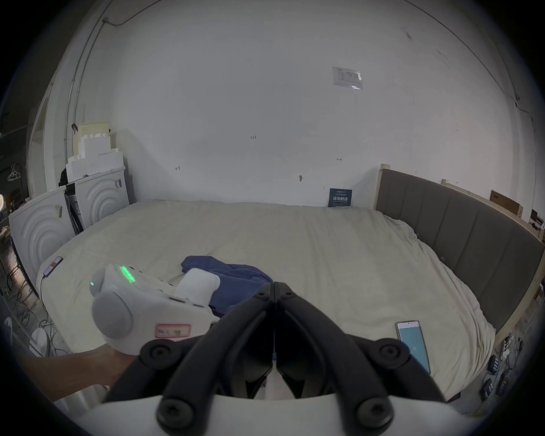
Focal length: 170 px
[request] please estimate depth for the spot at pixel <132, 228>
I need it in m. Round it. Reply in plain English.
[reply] Along the camera's viewing axis, the spot at pixel <132, 228> is 0.70 m out.
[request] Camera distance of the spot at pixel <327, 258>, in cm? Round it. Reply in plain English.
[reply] The camera sees the spot at pixel <327, 258> at a depth of 54 cm.
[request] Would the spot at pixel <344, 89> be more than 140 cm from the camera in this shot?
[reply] No.
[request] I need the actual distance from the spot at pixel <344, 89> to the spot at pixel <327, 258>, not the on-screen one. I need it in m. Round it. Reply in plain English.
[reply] The spot at pixel <327, 258> lies at a distance from the spot at pixel <344, 89> of about 1.15 m.
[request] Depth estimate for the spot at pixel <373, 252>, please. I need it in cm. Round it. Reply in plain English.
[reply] The distance between the lens and the spot at pixel <373, 252> is 55 cm.
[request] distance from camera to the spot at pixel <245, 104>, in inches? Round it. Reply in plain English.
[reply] From the viewpoint of this photo, the spot at pixel <245, 104> is 38 in away.
